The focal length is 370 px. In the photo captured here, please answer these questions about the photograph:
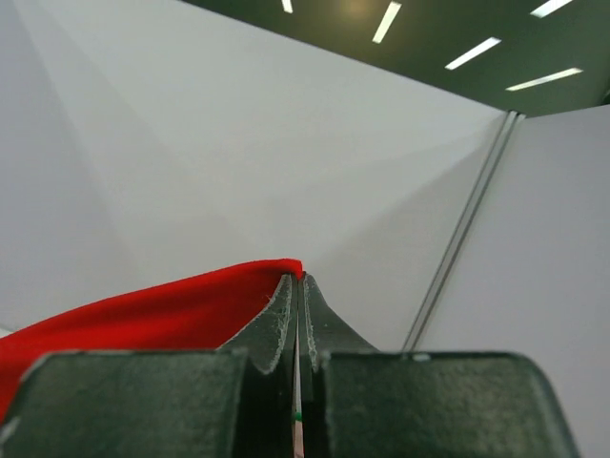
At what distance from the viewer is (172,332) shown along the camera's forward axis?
169 mm

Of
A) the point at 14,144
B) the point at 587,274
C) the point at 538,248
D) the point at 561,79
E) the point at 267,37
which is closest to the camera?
the point at 587,274

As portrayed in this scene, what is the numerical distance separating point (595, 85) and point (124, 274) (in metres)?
2.89

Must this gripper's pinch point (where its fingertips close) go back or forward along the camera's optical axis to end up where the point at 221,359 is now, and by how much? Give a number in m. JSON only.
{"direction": "back", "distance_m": 0.115}

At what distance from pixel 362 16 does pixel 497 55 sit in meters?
0.94

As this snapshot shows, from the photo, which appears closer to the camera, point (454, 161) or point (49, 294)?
point (454, 161)

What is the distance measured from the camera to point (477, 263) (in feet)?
2.55

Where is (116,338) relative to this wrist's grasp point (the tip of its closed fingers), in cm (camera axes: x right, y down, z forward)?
(-8.4, 2.9, 2.2)

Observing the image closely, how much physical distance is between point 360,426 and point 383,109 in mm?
864

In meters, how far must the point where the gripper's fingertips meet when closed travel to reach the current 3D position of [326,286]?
0.79

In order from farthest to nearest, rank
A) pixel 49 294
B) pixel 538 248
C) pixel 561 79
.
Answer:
pixel 561 79, pixel 49 294, pixel 538 248

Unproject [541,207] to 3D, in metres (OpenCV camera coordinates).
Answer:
(0.418, -0.039, 0.647)

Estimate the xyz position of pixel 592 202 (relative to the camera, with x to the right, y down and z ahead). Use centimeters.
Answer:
(43.4, -4.1, 55.3)

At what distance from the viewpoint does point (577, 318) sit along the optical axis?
0.53 meters

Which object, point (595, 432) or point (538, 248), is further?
point (538, 248)

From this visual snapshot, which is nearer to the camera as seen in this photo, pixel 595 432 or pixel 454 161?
pixel 595 432

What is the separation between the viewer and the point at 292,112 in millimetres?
842

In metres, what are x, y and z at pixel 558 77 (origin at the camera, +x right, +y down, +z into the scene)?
(1.669, -0.996, 2.414)

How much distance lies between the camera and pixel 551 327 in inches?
22.05

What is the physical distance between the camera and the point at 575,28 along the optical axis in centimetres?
218.9

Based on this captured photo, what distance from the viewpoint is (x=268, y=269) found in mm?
154

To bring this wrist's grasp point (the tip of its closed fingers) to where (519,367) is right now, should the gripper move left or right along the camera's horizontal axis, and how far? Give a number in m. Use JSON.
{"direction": "right", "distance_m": 0.021}

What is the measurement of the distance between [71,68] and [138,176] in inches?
11.18

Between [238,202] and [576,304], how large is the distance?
26.80 inches

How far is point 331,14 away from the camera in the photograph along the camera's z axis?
2589 millimetres

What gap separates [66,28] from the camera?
83.7 cm

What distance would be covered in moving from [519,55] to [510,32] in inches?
6.78
